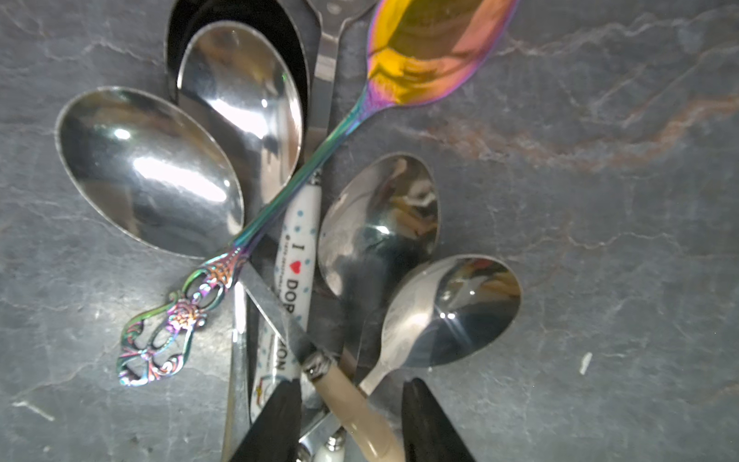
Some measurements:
The distance from the camera to pixel (127, 149) is 8 centimetres.
Pixel (81, 390) has a depth from the camera of 11 centimetres.
In the comparison between pixel (275, 35) and pixel (122, 333), the closer to the camera is pixel (275, 35).
Between pixel (628, 205) and pixel (73, 14), the object deeper in the scene is pixel (628, 205).
Measured from the camera, pixel (356, 154) is 10 centimetres away.
The Euclidean distance from pixel (356, 154) to pixel (81, 390) measures 13 centimetres.
From pixel (73, 14) to pixel (127, 149) it is 5 centimetres.
Between pixel (628, 205) and pixel (122, 333), the distance is 19 centimetres.
